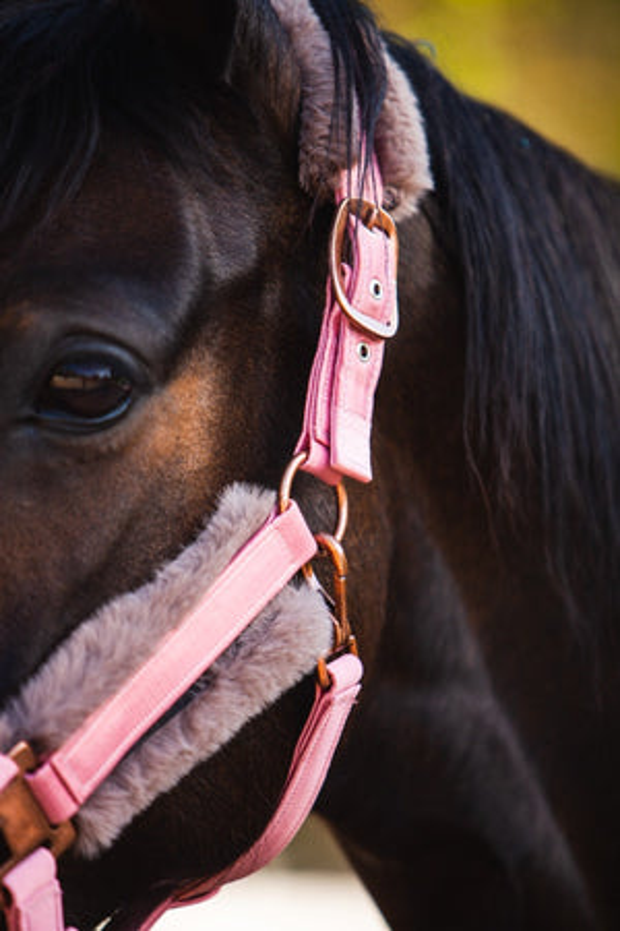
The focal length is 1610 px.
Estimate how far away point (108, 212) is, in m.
0.630
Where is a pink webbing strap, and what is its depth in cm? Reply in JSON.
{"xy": [174, 665], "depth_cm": 61.2}
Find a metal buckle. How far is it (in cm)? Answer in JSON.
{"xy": [337, 261], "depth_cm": 64.8}
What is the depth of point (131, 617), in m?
0.609
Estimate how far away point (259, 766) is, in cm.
64.7
